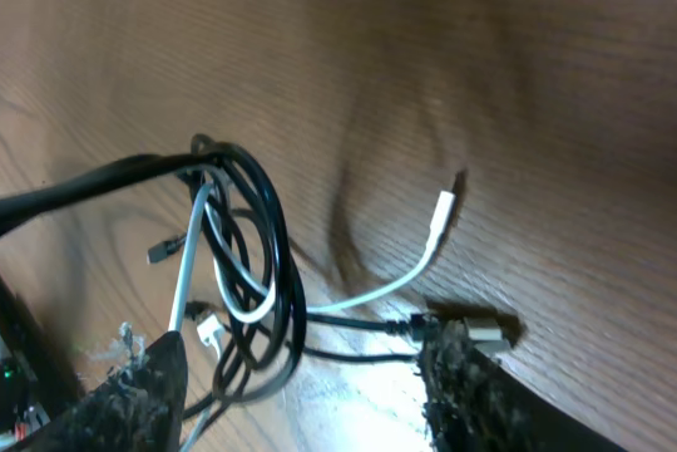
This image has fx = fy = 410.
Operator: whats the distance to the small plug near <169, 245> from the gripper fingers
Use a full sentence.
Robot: The distance from the fingertips to the small plug near <169, 245> is 8 in.
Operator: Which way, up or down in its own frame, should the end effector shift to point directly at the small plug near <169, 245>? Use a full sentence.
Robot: In the gripper's own frame, pointing straight at the small plug near <169, 245> requires the gripper to move down.
